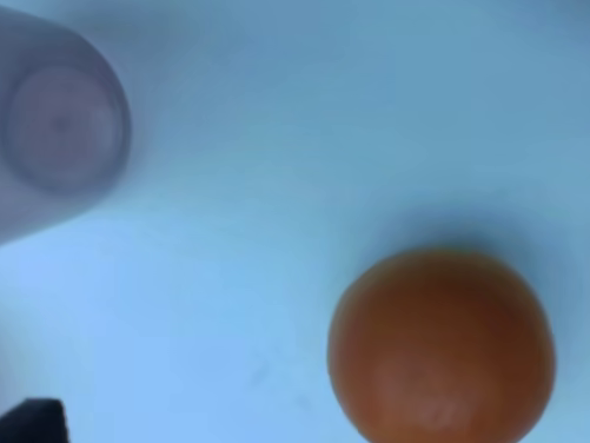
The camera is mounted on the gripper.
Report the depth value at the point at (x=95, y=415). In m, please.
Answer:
0.255 m
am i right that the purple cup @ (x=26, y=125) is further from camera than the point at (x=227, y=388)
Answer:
no
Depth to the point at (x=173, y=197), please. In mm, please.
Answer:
241 mm
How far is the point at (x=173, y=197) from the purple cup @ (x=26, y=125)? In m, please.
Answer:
0.084 m
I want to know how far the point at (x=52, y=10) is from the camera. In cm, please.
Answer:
23.9 cm
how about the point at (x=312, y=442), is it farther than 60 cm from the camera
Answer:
no
